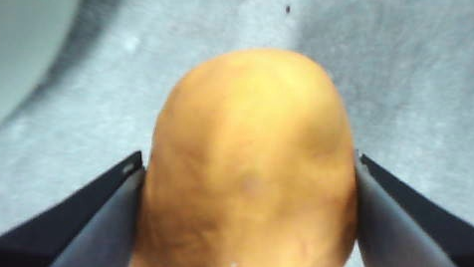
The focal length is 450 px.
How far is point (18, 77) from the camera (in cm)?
20.7
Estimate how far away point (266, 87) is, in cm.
10.2
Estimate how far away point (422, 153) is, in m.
0.224
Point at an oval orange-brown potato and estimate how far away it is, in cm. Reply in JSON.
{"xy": [249, 194], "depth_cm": 9.1}
